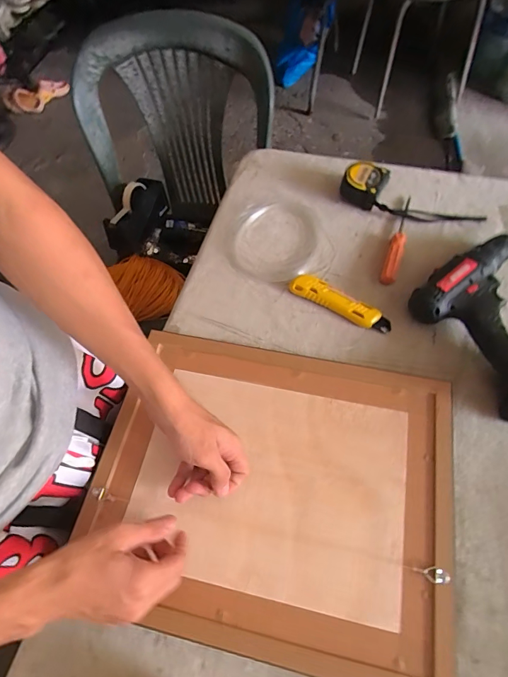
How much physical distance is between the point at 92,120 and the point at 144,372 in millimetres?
841

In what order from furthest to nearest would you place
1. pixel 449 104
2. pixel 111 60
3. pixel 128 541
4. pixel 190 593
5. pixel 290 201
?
1. pixel 449 104
2. pixel 111 60
3. pixel 290 201
4. pixel 190 593
5. pixel 128 541

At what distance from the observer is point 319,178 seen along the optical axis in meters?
0.67

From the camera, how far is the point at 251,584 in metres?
0.38

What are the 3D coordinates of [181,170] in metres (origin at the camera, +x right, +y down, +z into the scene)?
(-0.203, -0.469, 1.085)

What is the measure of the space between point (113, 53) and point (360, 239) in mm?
713

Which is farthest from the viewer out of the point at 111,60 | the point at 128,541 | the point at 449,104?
the point at 449,104

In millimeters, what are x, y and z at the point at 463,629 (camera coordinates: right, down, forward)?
(200, 277, 370)

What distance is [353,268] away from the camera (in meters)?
0.58

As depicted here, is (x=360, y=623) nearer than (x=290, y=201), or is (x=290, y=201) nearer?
(x=360, y=623)

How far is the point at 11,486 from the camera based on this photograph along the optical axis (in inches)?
13.27

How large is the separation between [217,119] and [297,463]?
83.4 centimetres

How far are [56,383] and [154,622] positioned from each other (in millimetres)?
250

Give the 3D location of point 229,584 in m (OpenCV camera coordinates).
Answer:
(-0.024, 0.245, 0.386)

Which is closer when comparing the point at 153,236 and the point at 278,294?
the point at 278,294

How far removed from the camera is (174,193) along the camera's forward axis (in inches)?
45.00

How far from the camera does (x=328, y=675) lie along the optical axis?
1.129 ft

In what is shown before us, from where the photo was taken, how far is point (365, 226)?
61.8 cm

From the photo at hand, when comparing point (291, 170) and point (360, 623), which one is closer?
point (360, 623)

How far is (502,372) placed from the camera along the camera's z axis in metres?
0.45

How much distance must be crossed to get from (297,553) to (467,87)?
93.38 inches

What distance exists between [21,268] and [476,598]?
521 mm

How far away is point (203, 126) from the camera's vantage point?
95.5 centimetres
